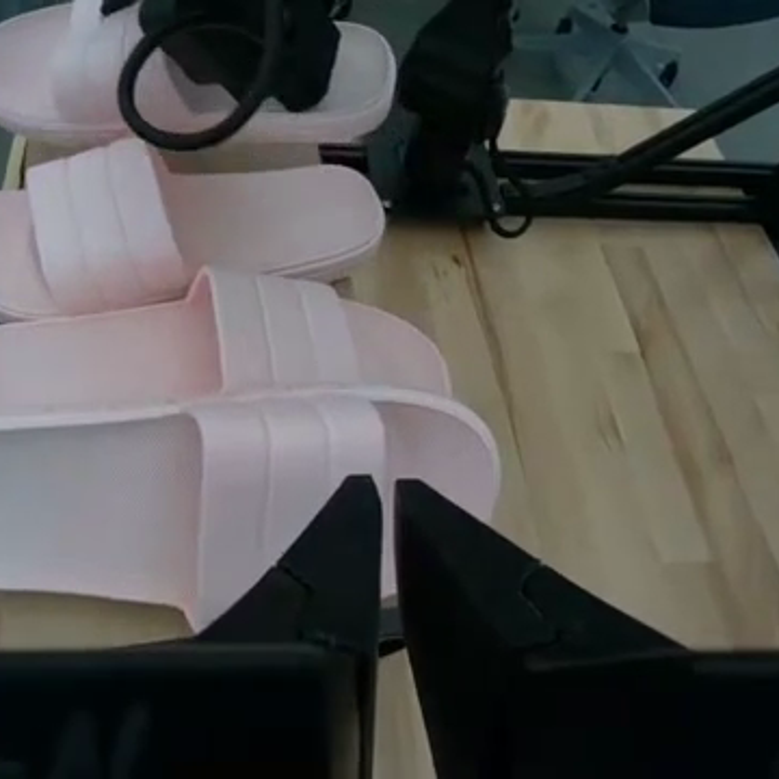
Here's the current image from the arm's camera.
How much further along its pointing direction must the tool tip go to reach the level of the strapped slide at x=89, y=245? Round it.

Something like 29 cm.

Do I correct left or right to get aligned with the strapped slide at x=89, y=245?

Confirmed: left.

